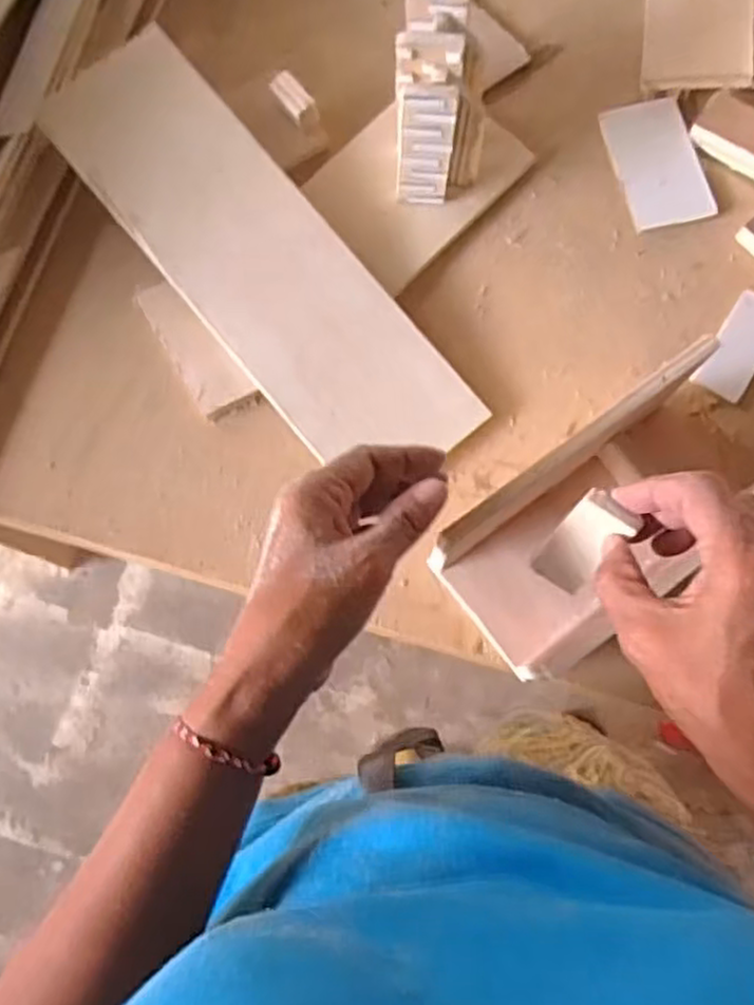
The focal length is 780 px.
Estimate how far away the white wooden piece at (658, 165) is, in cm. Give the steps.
Endpoints: (633, 103), (678, 224)
Real span: about 8.6 cm
Span in pixels = sqrt((678 - 633)^2 + (224 - 103)^2) = 129 px
Depth = focal length * real span / span in pixels = 780 * 8.6 / 129 = 52.0 cm
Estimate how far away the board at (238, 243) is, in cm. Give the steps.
Endpoints: (105, 57), (444, 449)
Real span: about 32.3 cm
Span in pixels = sqrt((444 - 105)^2 + (449 - 57)^2) = 518 px
Depth = focal length * real span / span in pixels = 780 * 32.3 / 518 = 48.6 cm
